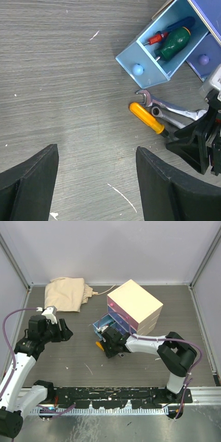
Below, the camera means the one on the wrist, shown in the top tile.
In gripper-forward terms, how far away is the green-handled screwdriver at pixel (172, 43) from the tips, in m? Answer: 0.239m
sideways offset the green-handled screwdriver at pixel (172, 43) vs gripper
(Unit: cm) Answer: Right 12.3cm
